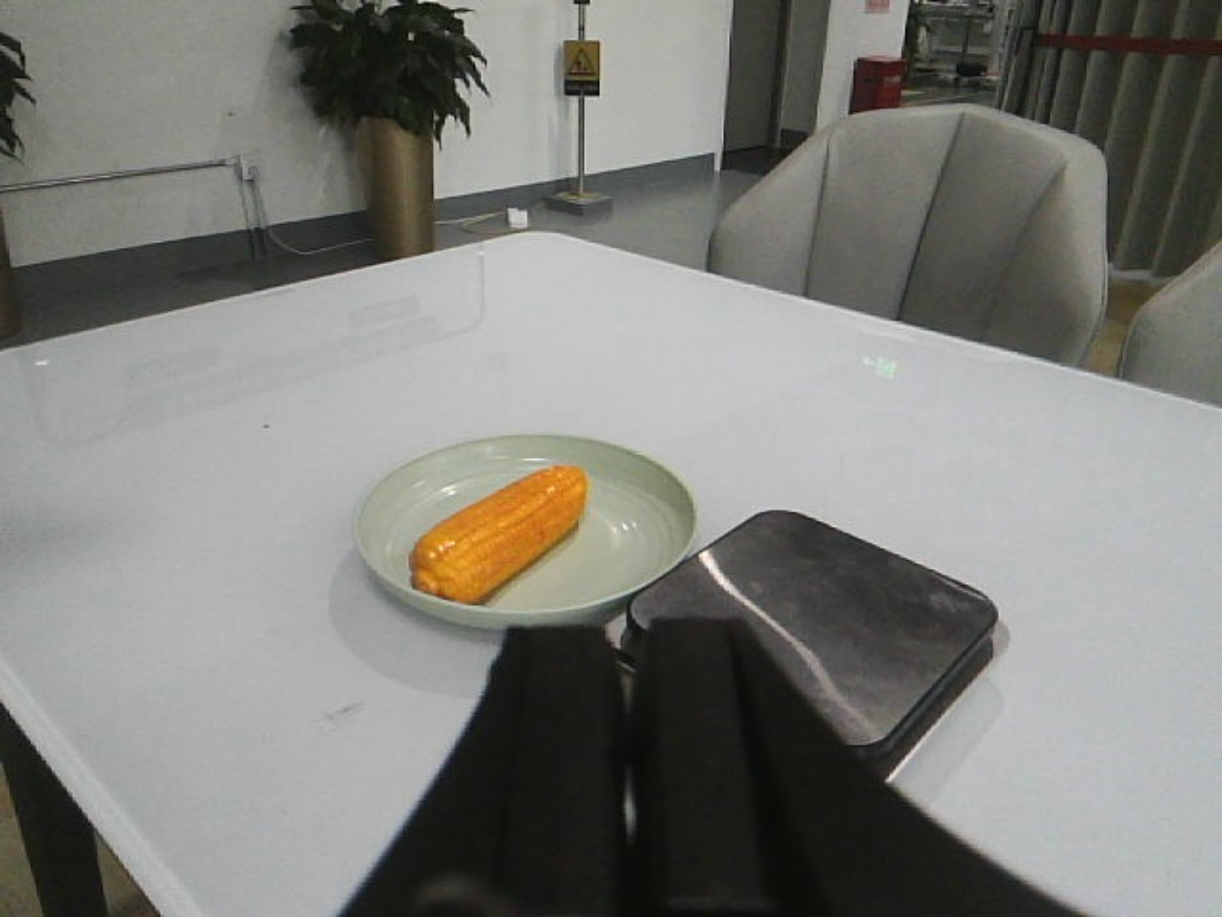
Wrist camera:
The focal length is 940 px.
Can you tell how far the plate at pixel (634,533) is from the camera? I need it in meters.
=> 0.562 m
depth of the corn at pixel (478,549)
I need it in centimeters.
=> 48.6 cm
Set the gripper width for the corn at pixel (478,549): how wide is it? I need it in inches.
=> 1.7 in
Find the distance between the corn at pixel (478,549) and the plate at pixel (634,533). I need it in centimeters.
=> 11.3 cm
